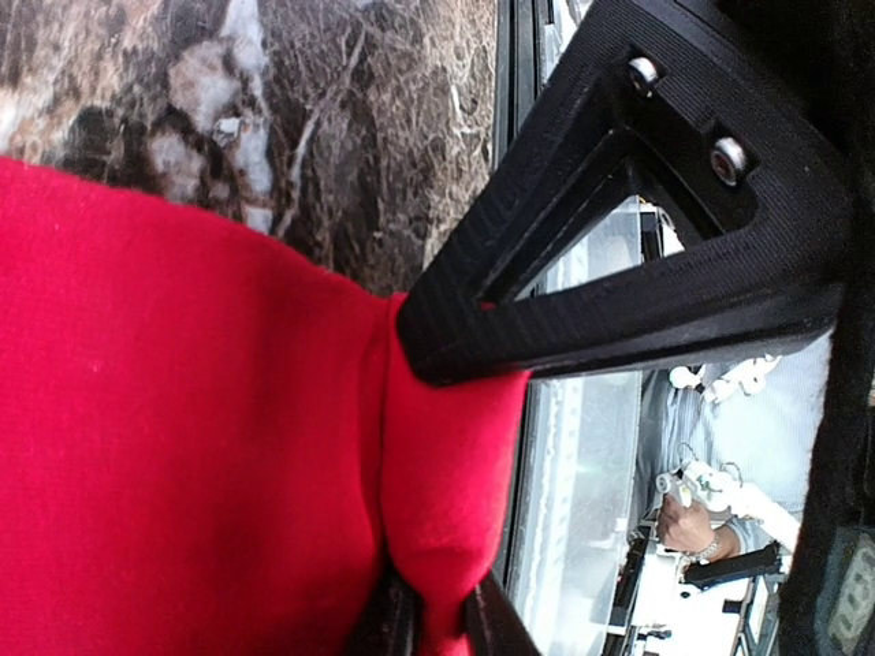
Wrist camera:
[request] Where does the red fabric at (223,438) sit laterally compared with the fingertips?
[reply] About 2.9 cm left, I think.
